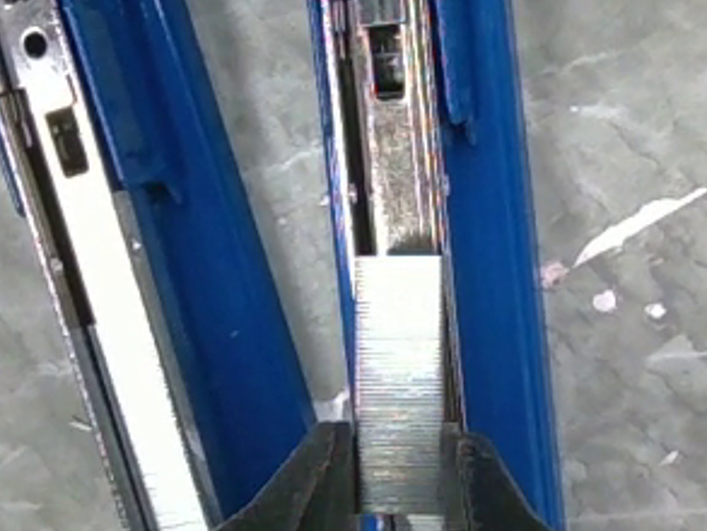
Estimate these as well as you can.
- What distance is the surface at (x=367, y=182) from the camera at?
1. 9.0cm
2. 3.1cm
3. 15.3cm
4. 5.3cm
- 3
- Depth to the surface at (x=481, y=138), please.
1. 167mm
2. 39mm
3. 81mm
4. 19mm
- 1
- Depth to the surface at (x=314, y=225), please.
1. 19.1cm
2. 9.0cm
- 1
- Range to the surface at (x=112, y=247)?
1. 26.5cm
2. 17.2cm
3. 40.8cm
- 2
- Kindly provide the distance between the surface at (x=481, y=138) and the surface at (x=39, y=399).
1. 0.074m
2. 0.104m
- 2
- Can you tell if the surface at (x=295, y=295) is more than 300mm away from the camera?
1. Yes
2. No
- 2
